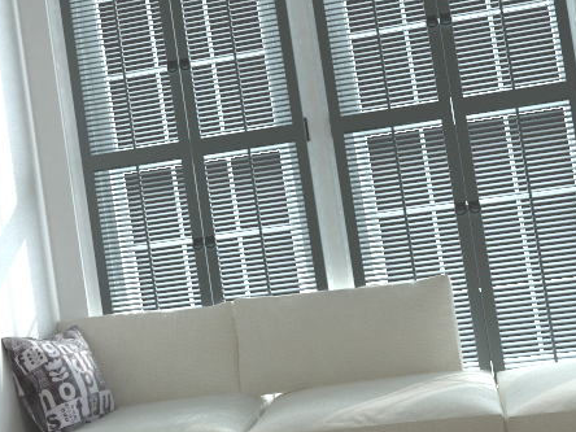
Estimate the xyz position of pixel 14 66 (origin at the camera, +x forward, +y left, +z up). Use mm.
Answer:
(4247, 1029, 563)

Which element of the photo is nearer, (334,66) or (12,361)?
(12,361)

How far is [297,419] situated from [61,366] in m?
0.85

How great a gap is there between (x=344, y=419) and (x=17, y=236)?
135cm

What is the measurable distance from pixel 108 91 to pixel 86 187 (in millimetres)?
377

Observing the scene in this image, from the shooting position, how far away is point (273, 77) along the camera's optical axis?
4.31 metres

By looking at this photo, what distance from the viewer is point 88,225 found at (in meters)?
4.41

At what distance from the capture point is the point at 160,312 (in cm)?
428

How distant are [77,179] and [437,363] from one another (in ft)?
4.96

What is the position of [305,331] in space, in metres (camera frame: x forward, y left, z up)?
(4.12, -0.06, -0.41)

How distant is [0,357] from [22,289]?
344mm

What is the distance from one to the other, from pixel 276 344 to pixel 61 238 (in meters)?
0.95

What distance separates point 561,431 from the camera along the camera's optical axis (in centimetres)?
339

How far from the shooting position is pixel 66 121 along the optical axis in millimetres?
4406

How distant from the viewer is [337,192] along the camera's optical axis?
429cm

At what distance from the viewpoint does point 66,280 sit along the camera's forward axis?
440cm

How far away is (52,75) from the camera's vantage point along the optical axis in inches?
172

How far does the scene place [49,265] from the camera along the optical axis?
14.3 ft

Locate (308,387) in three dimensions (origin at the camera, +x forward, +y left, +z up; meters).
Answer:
(4.13, -0.07, -0.60)

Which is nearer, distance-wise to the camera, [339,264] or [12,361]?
[12,361]

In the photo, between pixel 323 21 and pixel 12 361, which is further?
pixel 323 21
